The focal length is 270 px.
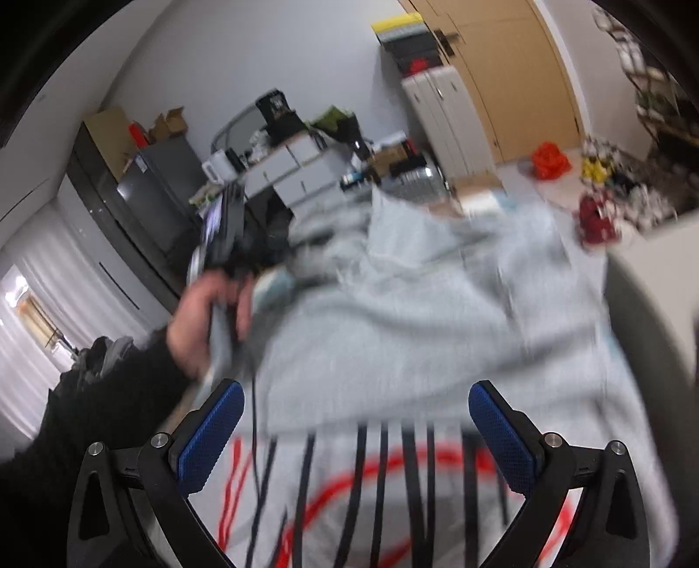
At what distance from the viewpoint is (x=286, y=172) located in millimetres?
1285

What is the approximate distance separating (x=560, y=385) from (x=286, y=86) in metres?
1.948

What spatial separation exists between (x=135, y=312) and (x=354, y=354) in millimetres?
3273

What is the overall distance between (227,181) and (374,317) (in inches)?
58.59

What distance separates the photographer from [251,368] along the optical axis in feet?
1.192

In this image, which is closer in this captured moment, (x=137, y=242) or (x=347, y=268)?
(x=347, y=268)

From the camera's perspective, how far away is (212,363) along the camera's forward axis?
0.271 metres

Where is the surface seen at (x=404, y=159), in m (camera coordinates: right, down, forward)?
(0.204, -0.644, 1.066)

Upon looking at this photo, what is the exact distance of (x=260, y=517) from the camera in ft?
0.610

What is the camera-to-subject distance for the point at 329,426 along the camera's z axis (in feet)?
0.778

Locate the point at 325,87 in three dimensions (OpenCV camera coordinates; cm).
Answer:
(-21.0, -136.0, 127.3)

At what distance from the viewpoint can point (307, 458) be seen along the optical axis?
220 millimetres

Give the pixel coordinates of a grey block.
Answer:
[655,331]

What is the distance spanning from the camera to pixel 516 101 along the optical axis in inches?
43.71

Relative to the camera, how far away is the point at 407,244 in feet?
1.214

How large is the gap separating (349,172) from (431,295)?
3.434 ft

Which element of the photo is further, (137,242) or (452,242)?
(137,242)

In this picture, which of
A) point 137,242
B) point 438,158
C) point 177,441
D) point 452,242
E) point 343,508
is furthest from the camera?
point 137,242
